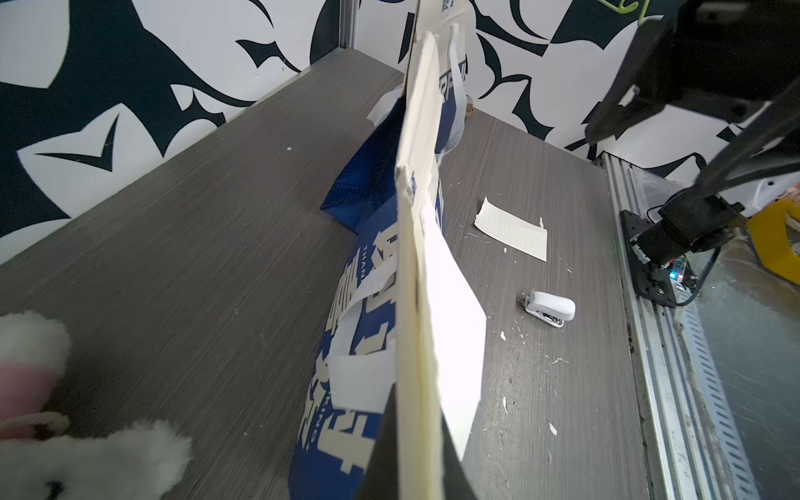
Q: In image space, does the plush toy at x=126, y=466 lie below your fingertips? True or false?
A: true
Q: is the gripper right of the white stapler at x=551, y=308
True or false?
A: false
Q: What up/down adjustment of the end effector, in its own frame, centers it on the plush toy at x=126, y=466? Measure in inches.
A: down 5.0
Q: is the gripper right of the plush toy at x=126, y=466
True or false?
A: true
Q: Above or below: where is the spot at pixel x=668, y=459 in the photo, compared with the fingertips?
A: below
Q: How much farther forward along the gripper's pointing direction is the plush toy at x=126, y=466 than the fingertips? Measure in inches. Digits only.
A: 1.7
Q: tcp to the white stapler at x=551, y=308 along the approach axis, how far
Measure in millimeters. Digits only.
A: 232
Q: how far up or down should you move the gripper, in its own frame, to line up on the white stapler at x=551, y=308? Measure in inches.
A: down 6.1
